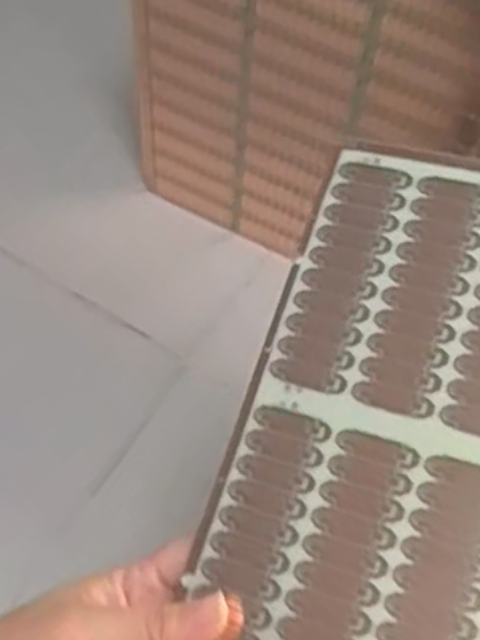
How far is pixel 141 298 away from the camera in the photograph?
3.607 feet

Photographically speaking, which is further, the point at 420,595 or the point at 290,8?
the point at 290,8

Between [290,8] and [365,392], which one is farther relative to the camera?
[290,8]

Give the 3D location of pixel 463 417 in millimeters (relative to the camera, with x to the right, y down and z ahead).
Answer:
(82, 36, 336)

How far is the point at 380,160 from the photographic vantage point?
0.382 m

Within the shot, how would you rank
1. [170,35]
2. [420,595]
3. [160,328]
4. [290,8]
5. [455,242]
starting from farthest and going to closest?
[160,328]
[170,35]
[290,8]
[455,242]
[420,595]

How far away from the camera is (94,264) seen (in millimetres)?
1096

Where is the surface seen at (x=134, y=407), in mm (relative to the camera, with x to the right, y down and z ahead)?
(-117, 96, 1008)

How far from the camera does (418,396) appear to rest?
342 mm

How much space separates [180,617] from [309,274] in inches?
5.60

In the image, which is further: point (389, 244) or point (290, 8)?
point (290, 8)

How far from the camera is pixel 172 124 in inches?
36.85

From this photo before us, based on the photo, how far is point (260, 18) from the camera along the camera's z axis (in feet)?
2.469

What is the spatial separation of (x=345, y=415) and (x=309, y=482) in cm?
2.9

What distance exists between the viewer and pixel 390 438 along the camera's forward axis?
1.117 ft

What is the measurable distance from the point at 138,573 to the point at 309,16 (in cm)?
53.1

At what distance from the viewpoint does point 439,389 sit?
342mm

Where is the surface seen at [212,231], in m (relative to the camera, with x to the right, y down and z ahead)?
(-0.032, -0.103, 1.050)

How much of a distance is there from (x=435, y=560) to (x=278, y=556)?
0.056 m

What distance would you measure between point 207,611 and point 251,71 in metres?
0.590

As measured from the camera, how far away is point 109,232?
1.083 meters

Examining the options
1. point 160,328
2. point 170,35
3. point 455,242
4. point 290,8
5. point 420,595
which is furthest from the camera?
point 160,328
